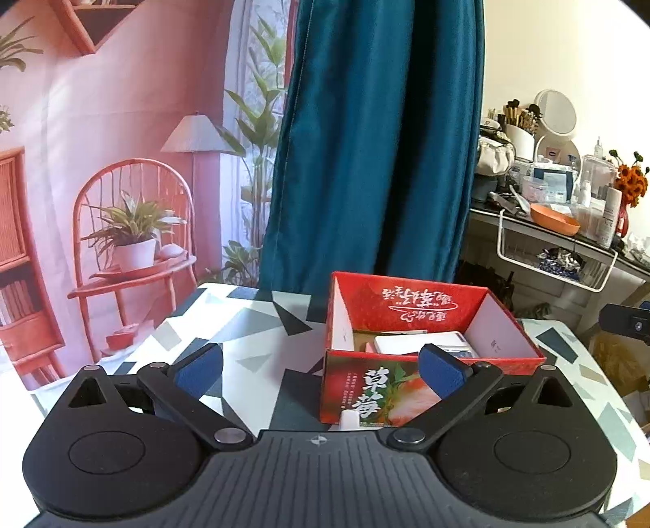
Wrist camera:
- What's the z-distance of pixel <460, 36> from the camera in inches? Just the number.
= 16.5
- What's the camera's distance to pixel <331, 406> in inches? Just the number.
= 14.2
- Pixel <403, 417> and pixel <408, 304>: which one is nearer to the camera?
= pixel <403, 417>
